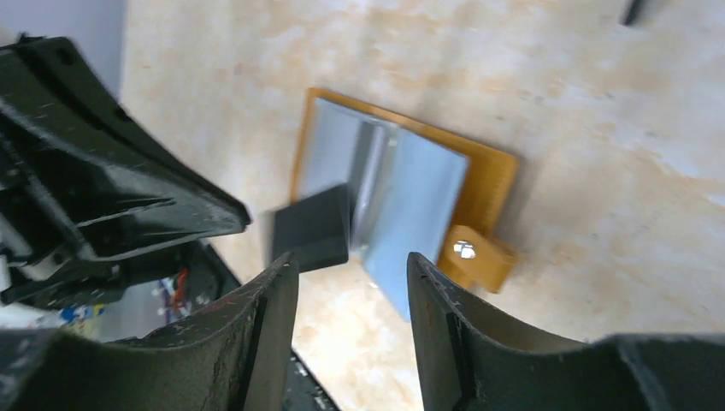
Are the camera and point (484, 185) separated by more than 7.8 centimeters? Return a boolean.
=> true
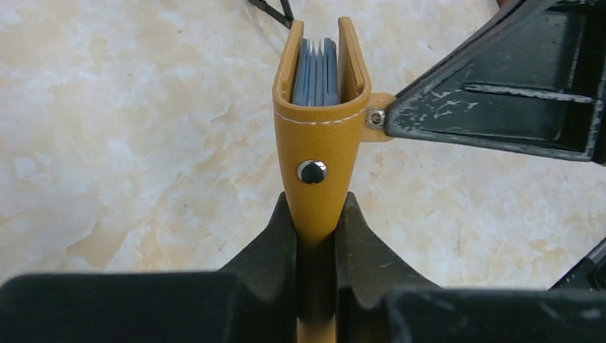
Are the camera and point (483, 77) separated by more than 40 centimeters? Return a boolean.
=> false
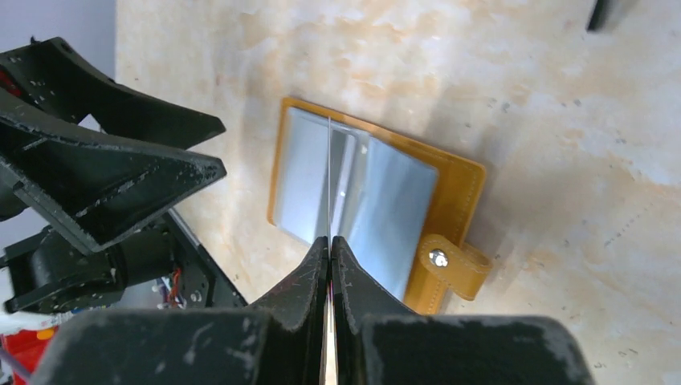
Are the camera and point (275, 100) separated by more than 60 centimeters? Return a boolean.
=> false
